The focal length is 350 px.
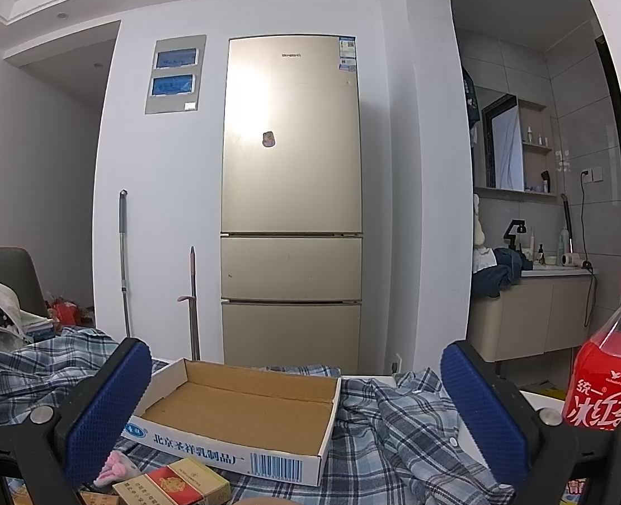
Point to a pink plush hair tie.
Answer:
(116,464)

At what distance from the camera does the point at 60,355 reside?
452 mm

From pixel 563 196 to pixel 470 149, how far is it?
1.050 metres

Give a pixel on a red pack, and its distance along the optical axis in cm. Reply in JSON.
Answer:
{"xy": [172, 484], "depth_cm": 22.7}

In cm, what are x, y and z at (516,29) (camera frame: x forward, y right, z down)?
(160.2, 137.7, -143.3)

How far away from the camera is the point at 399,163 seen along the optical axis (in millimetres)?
1632

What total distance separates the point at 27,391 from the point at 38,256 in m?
3.061

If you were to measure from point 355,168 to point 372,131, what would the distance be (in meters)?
0.646

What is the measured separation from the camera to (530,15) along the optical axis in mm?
1416

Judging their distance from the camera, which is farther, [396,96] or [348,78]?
[396,96]

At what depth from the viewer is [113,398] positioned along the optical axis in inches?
3.03

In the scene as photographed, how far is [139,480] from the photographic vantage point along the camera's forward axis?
22.1 cm

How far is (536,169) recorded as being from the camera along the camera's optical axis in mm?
1766

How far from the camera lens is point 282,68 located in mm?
1220

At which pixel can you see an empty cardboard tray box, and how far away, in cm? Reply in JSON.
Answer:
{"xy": [228, 448], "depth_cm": 28.1}

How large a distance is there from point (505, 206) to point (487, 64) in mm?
928

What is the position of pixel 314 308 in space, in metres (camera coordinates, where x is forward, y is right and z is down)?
(1.272, 0.016, 0.207)

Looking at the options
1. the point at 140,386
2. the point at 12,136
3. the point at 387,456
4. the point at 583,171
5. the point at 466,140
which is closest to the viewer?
the point at 140,386

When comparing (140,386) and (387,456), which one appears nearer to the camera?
(140,386)

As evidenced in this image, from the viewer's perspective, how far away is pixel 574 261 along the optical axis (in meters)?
1.498
